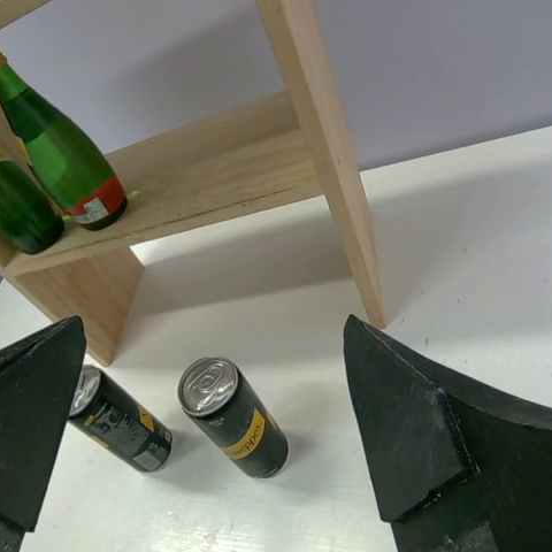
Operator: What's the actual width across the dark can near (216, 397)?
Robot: Around 5 centimeters, I'd say.
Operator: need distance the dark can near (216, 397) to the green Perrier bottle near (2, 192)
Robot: ~30 centimeters
